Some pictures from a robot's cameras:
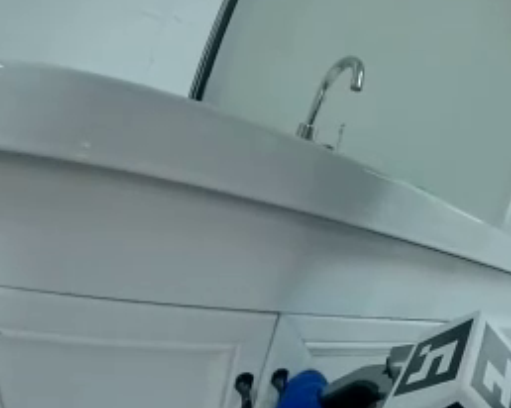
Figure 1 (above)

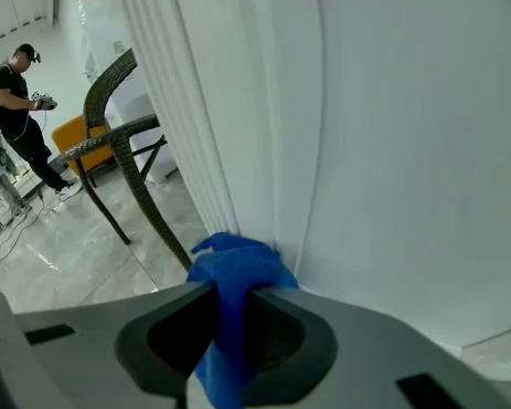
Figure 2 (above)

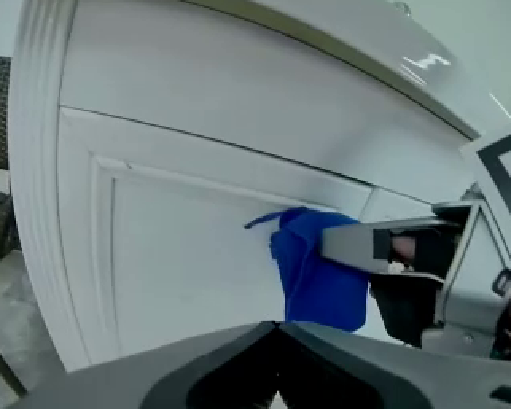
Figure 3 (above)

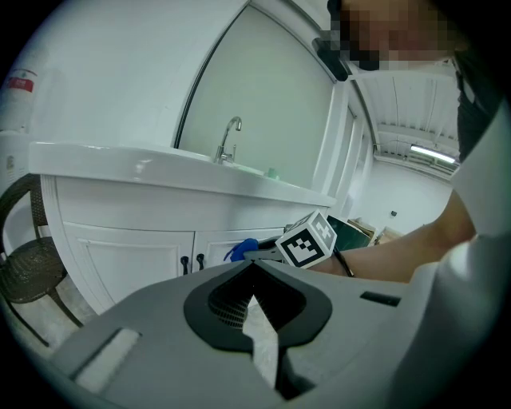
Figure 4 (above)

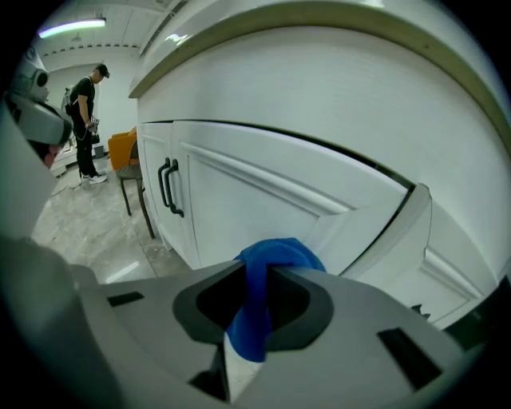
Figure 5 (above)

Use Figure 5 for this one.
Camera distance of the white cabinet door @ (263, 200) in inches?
4.6
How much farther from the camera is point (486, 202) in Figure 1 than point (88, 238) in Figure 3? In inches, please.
39.3
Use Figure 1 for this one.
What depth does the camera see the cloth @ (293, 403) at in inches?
9.2
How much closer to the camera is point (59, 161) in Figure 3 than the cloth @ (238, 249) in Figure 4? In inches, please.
4.7
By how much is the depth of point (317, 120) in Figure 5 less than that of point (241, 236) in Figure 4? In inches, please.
9.7
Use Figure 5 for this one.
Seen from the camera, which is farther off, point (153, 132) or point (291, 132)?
point (153, 132)
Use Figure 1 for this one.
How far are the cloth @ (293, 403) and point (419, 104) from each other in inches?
43.7
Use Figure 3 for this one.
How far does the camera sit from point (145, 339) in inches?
11.3
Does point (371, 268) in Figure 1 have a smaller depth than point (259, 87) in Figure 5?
no
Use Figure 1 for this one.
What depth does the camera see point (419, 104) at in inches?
39.6
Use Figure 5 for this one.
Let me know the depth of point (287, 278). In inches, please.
2.7
